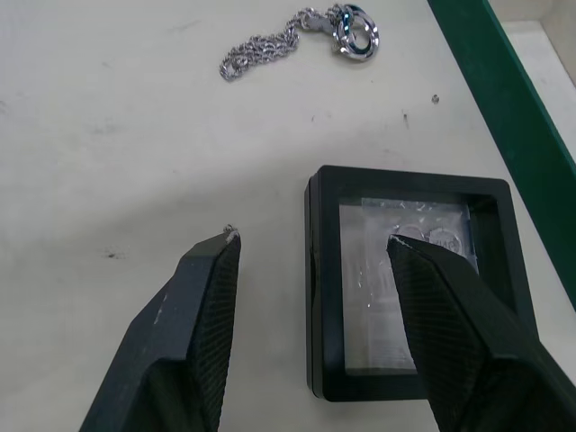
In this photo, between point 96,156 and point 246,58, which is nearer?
point 96,156

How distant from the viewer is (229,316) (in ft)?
0.313

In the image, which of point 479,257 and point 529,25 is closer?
point 479,257

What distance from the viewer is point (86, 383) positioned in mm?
95

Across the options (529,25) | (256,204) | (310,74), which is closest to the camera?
(256,204)

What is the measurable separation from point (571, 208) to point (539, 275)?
1.04 inches

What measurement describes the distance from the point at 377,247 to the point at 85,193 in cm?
9.5

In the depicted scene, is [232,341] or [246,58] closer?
[232,341]

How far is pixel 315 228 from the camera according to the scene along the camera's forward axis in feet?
0.358

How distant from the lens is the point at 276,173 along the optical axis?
0.124m

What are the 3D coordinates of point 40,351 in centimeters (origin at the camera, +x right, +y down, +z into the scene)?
(-6.7, 3.7, 9.5)

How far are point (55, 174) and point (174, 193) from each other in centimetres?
3.7

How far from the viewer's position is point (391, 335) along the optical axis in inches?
4.25

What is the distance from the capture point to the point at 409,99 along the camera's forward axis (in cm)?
14.4

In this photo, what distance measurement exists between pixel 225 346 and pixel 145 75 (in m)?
0.098

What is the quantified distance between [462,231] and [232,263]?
7.9 centimetres

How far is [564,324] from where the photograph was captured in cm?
12.4

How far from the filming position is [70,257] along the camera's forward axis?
0.104 m

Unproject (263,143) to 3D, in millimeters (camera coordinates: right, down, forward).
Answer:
(-8, -26, 126)

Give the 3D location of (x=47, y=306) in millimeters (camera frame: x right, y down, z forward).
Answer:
(-68, 26, 99)

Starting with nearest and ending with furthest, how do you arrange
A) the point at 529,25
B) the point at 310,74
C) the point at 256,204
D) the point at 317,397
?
the point at 317,397
the point at 256,204
the point at 310,74
the point at 529,25

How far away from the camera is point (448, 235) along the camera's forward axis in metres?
0.119

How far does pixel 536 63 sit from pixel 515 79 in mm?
37
